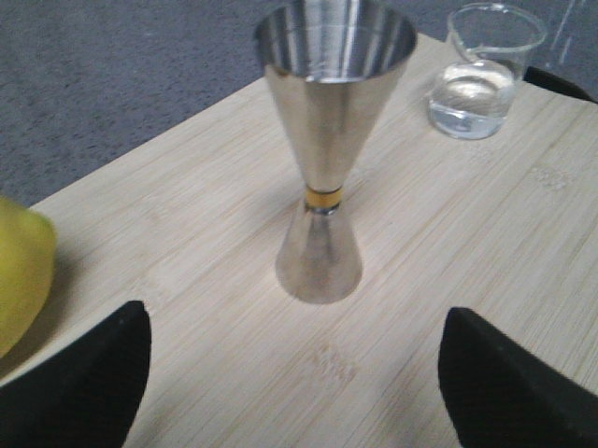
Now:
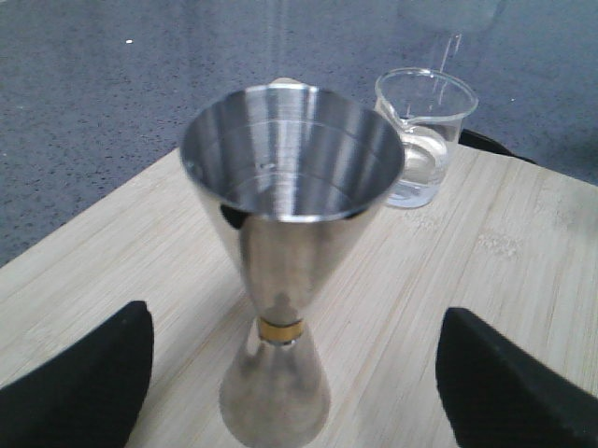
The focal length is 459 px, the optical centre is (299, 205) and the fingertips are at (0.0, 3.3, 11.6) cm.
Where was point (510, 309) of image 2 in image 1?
[544, 231]
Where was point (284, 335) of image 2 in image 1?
[323, 202]
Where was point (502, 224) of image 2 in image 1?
[559, 160]
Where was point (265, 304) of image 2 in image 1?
[309, 170]
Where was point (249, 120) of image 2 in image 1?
[307, 25]
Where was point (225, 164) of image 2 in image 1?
[285, 58]
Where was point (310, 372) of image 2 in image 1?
[343, 240]
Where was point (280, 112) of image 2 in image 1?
[330, 18]
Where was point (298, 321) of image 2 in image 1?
[335, 191]
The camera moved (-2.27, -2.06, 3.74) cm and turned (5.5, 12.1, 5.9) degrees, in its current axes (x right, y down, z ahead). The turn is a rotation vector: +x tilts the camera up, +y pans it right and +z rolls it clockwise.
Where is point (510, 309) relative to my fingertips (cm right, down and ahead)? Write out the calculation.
Match in image 1: (544, 231)
Lens distortion: small
Without the rotation = (544, 231) rotated by (-5.5, -12.1, -5.9) degrees = (435, 253)
Parallax in x = 435 - 510 = -75 px
Pixels from centre = 435 - 299 = 136 px
Depth = (focal length × move right - pixels from centre × move ahead) / parallax = (459 × (-2.27) - 136 × 3.74) / (-75) = (-1041.93 - 508.64) / (-75) = -1550.57 / (-75) = 20.7 cm
Right of the camera = (x - centre x) × depth / focal length = (510 - 299) × 20.7 / 459 = 9.5 cm
Down from the camera = (y - centre y) × depth / focal length = (309 - 205) × 20.7 / 459 = 4.7 cm
Offset = (right, down, depth) - fingertips = (9.5, 4.7, 20.7) - (0.0, 3.3, 11.6) = (9.5, 1.4, 9.1) cm
Between the fingers? no
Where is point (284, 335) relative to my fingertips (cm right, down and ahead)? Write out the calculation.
Match in image 1: (323, 202)
Lens distortion: small
Without the rotation = (323, 202) rotated by (-5.5, -12.1, -5.9) degrees = (227, 249)
Parallax in y = 249 - 335 = -86 px
Pixels from centre = 249 - 205 = 44 px
Depth = (focal length × move down - pixels from centre × move ahead) / parallax = (459 × (-2.06) - 44 × 3.74) / (-86) = (-945.54 - 164.56) / (-86) = -1110.1 / (-86) = 12.9 cm
Right of the camera = (x - centre x) × depth / focal length = (284 - 299) × 12.9 / 459 = -0.4 cm
Down from the camera = (y - centre y) × depth / focal length = (335 - 205) × 12.9 / 459 = 3.7 cm
Offset = (right, down, depth) - fingertips = (-0.4, 3.7, 12.9) - (0.0, 3.3, 11.6) = (-0.4, 0.4, 1.3) cm
Between the fingers? maybe
